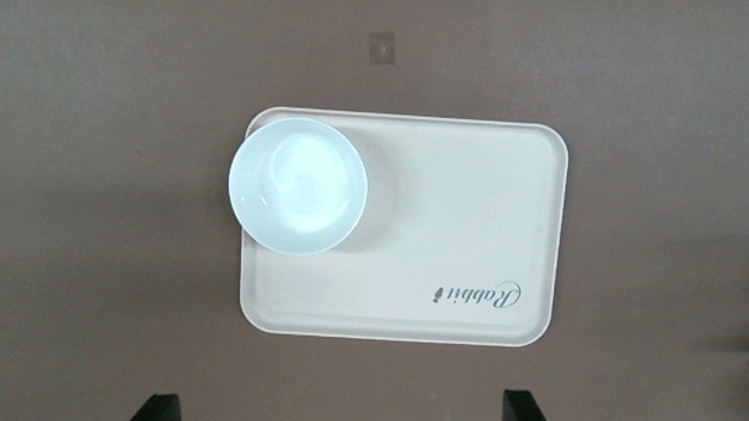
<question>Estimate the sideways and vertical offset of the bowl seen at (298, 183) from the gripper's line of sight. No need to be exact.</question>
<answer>7 centimeters left, then 4 centimeters up.</answer>
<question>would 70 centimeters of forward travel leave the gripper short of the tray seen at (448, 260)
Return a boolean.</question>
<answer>False</answer>
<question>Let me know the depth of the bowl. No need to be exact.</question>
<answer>51 centimeters.</answer>
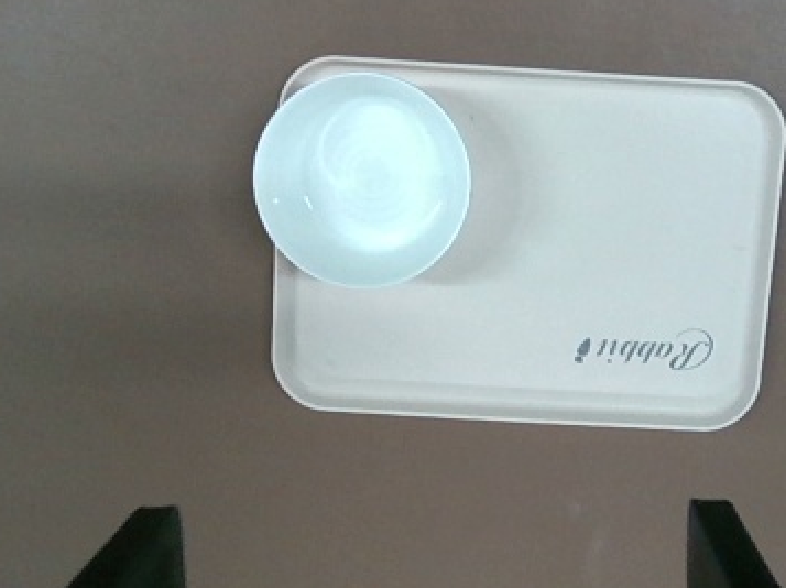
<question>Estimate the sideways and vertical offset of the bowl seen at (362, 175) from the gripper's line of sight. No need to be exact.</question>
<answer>7 centimeters left, then 4 centimeters up.</answer>
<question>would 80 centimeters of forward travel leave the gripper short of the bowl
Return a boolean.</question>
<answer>False</answer>
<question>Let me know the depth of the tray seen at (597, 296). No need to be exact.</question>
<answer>53 centimeters.</answer>
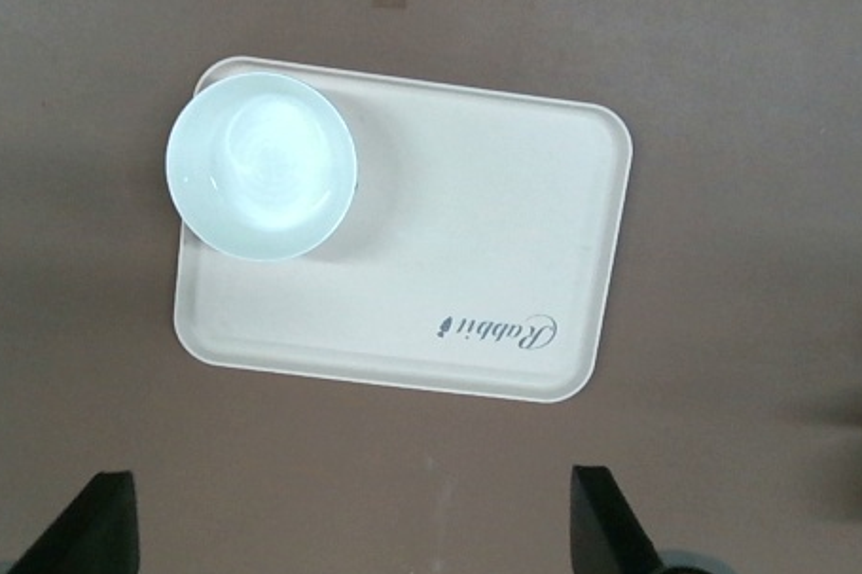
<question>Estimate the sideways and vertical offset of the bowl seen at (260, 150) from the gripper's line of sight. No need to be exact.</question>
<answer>9 centimeters left, then 7 centimeters up.</answer>
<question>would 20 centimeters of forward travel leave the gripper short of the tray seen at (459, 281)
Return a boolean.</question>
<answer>True</answer>
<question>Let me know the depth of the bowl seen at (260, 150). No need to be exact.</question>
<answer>50 centimeters.</answer>
